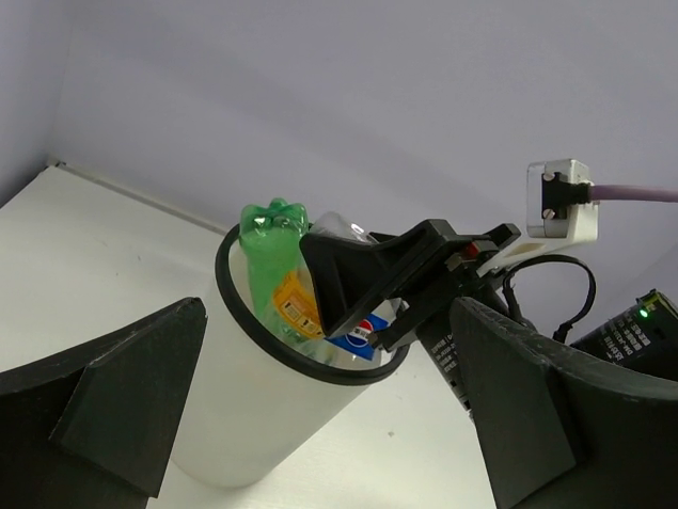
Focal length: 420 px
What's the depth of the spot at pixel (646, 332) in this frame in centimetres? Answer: Around 18.3 centimetres.
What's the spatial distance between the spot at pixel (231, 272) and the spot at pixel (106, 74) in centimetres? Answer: About 49.1 centimetres, straight-line.
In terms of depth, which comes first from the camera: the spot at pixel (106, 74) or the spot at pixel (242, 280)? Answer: the spot at pixel (242, 280)
